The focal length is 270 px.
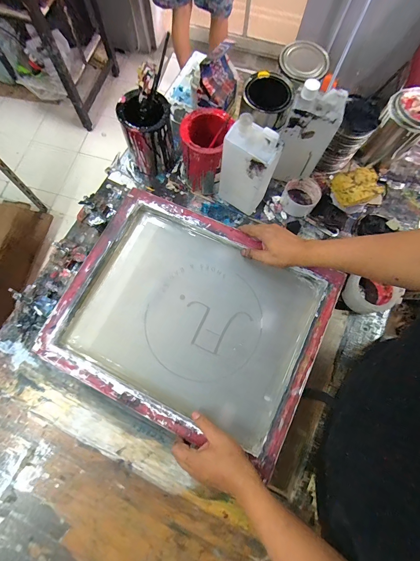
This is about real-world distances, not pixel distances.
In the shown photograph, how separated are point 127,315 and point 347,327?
0.49 metres

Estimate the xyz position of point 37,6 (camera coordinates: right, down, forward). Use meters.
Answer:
(-0.730, -1.155, 1.150)

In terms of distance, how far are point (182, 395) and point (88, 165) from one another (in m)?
1.64

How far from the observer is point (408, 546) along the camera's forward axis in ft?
1.46

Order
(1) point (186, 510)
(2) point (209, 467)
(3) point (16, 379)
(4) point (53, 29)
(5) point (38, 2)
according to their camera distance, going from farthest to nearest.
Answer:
(4) point (53, 29) → (5) point (38, 2) → (3) point (16, 379) → (1) point (186, 510) → (2) point (209, 467)

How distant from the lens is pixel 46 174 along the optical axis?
160.8cm

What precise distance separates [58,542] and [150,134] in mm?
799

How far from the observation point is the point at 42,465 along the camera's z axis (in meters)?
0.53

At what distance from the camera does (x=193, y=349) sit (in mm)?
554

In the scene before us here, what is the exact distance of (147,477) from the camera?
20.67 inches

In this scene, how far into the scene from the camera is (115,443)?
0.54 meters

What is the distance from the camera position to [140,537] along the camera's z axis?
0.50 m

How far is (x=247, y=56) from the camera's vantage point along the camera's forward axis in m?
1.86

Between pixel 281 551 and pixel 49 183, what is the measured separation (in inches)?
74.16

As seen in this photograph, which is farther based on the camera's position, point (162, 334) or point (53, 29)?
point (53, 29)

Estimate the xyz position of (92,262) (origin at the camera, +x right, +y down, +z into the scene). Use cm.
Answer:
(-25.5, -4.0, 59.2)

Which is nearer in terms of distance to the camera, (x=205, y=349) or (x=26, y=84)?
(x=205, y=349)

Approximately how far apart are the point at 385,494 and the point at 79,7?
2.35m

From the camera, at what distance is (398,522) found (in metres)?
0.46

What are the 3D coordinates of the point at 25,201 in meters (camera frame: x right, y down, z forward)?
(-1.099, -0.469, 1.625)

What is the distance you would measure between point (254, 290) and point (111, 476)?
460 millimetres

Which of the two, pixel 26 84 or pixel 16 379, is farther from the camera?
pixel 26 84

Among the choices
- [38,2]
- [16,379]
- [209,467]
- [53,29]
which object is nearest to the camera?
[209,467]
